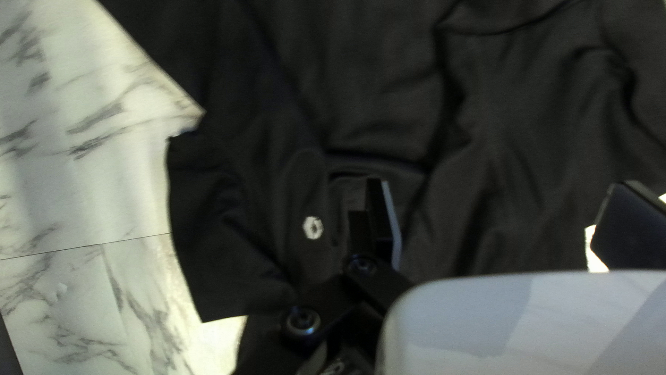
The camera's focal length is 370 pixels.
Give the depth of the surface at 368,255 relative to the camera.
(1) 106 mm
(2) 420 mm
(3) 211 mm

(1)

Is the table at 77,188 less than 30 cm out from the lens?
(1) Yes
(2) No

(2)

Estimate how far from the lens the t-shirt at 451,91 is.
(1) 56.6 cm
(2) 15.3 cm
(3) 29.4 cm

(3)

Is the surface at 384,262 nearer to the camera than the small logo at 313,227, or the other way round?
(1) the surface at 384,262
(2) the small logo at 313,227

(1)

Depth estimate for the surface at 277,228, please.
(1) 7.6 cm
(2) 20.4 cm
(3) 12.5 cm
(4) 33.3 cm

(4)

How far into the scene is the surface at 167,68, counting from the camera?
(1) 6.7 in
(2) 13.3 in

(2)

